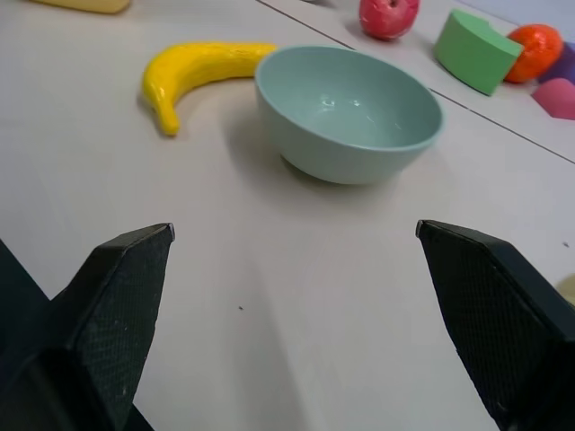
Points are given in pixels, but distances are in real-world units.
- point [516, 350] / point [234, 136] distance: 24.3cm
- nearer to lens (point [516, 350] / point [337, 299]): point [516, 350]
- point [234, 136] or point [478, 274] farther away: point [234, 136]
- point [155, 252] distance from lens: 9.0cm
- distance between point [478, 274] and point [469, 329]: 1.3cm
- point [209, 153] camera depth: 25.9cm
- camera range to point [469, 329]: 7.7cm
